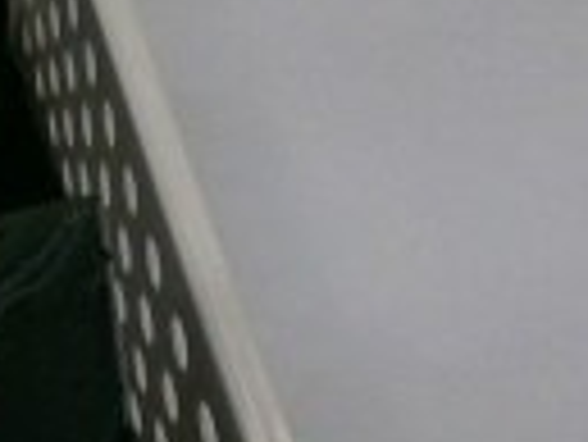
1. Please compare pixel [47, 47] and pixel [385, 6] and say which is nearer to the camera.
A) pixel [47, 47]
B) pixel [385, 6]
A
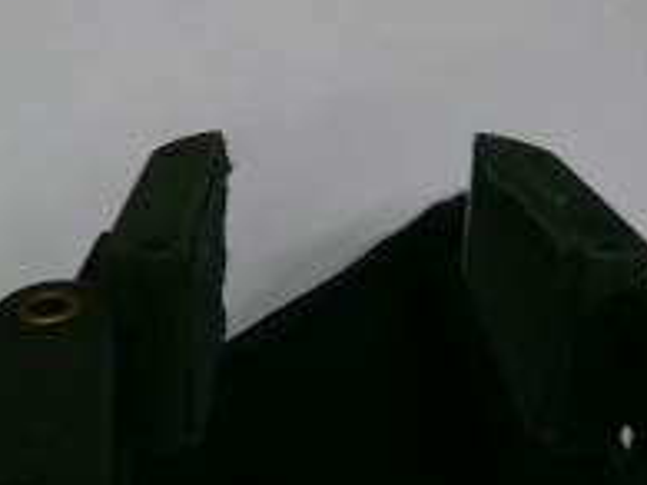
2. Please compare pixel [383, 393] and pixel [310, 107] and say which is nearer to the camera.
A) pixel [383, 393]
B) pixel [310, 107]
A
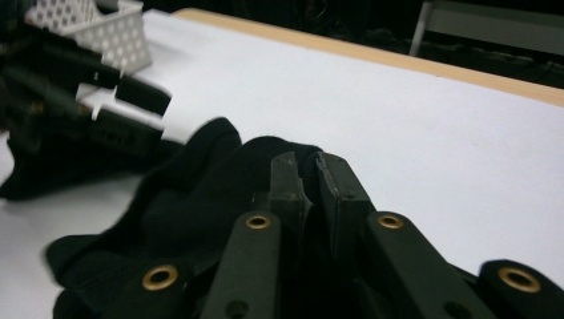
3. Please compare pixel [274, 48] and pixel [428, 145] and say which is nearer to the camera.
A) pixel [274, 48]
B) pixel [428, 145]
B
